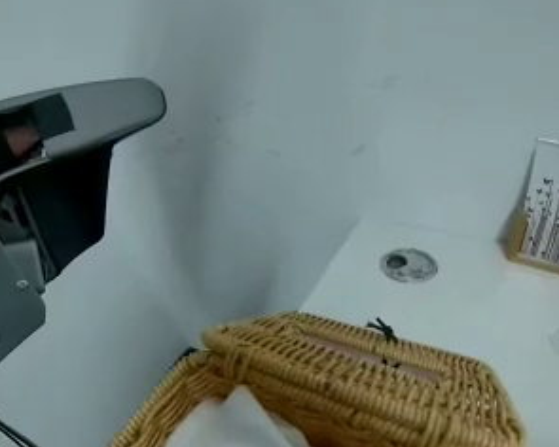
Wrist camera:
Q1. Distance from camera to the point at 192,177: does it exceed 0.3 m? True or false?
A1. true

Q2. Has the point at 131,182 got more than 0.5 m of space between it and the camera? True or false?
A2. true

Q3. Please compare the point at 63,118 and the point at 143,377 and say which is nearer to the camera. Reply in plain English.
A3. It looks like the point at 63,118 is nearer.

